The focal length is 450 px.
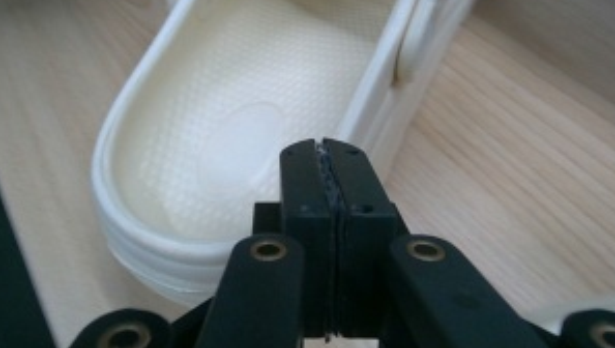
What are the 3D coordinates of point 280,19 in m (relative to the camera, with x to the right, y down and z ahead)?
(-0.014, -0.077, 0.221)

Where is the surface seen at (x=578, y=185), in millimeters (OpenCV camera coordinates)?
(103, 4, 177)

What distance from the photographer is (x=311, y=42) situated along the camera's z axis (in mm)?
207

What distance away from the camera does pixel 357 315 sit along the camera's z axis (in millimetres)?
80

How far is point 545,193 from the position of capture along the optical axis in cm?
17.6

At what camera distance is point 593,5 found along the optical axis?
229 millimetres

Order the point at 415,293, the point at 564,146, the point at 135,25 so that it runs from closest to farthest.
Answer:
the point at 415,293 < the point at 564,146 < the point at 135,25

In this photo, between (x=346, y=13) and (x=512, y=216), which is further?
(x=346, y=13)

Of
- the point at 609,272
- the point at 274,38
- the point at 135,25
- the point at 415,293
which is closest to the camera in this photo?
the point at 415,293

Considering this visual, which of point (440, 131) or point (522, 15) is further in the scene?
point (522, 15)

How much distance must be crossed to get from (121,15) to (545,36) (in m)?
0.217

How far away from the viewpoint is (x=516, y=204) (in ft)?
0.570

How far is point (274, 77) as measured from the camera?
196 mm

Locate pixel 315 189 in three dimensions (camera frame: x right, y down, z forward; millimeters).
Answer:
(1, 3, 87)

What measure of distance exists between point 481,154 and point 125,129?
143 mm

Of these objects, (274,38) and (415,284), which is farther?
(274,38)

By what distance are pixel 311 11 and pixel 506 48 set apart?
9.5cm

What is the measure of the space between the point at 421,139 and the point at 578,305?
79 millimetres

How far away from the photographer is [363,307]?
3.14 inches

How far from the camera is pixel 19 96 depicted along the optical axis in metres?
0.207

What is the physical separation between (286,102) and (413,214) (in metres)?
0.068

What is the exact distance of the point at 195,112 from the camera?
0.185 meters

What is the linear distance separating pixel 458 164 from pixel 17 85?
0.209 meters
